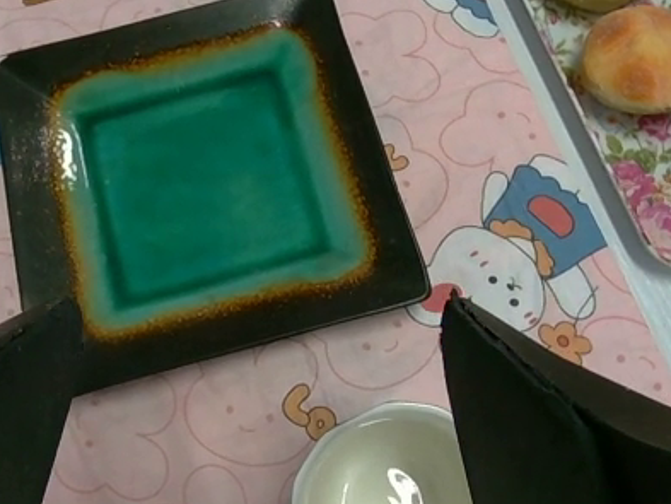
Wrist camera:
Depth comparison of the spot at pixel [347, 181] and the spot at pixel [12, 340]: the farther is the spot at pixel [347, 181].
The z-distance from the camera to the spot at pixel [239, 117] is 38.4 centimeters.
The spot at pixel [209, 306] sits 34.8 centimeters from the camera.
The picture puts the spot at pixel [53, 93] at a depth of 38.0 centimeters.
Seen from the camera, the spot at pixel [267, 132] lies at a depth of 38.1 centimeters.
